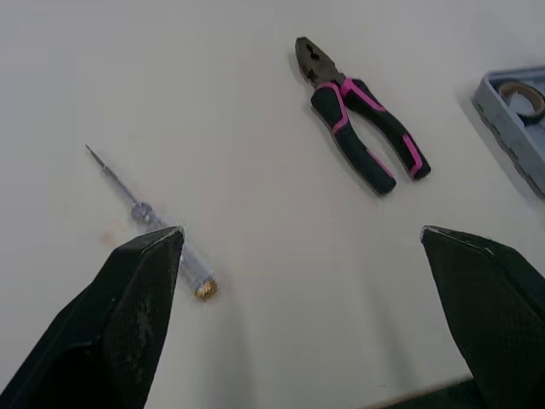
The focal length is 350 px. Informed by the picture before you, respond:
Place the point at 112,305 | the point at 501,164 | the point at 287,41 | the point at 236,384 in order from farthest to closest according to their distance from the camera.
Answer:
the point at 287,41 > the point at 501,164 > the point at 236,384 > the point at 112,305

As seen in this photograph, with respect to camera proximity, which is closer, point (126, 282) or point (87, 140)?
point (126, 282)

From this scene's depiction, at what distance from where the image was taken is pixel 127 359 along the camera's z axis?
0.064 meters

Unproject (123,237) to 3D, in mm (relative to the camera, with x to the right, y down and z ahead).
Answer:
(-85, 19, 198)

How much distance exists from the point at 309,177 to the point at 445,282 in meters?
0.150

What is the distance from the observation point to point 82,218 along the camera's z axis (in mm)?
201

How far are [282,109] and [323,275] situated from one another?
130 mm

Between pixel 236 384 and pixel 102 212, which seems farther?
pixel 102 212

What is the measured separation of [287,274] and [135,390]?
13.7 cm

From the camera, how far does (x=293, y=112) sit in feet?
0.853

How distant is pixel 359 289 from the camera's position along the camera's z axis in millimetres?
198

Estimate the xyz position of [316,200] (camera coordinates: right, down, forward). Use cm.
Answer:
(2.9, -0.2, 22.4)

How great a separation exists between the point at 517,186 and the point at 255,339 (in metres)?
0.216

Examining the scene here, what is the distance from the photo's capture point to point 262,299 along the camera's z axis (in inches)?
7.51

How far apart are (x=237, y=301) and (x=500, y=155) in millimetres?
226

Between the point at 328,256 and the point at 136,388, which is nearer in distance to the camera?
the point at 136,388

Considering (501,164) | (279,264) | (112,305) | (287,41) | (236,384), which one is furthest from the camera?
(287,41)

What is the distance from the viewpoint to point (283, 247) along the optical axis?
20.7 centimetres

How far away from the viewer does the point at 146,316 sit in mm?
73

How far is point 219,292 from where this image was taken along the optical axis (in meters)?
0.190

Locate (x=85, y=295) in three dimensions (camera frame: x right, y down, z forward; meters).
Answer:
(-0.034, 0.017, 0.064)

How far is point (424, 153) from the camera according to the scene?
0.829 ft

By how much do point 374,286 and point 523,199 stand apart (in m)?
0.137
